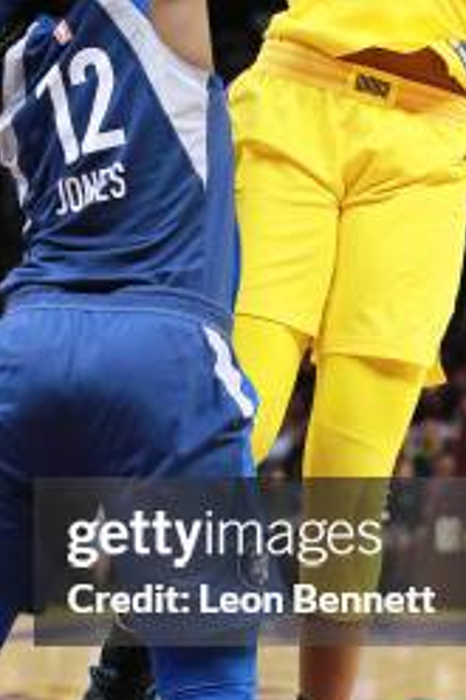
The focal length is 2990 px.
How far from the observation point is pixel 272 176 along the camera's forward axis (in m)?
6.29

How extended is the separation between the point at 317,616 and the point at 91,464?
103 centimetres

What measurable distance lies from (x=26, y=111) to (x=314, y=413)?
1.02 meters

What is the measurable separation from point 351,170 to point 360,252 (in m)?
0.18

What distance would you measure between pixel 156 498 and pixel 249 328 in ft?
2.33

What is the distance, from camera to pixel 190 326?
5.78 meters

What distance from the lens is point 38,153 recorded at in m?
5.93

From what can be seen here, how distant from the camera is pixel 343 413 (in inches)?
253

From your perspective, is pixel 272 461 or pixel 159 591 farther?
pixel 272 461

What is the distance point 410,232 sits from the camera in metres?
6.35

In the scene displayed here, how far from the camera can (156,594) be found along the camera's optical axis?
5.81m

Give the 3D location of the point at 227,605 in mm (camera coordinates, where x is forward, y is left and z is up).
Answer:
(5813, 11, -495)

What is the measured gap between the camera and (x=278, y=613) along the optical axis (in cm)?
619

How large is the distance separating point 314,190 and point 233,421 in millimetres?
713

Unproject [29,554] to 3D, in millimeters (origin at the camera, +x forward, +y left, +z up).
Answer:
(5845, 397, -400)

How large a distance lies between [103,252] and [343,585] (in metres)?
1.12

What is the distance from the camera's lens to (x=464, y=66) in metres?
6.40

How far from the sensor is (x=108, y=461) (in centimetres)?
572

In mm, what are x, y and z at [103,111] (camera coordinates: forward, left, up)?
(5818, 253, 465)

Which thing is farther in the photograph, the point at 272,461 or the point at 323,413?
the point at 272,461
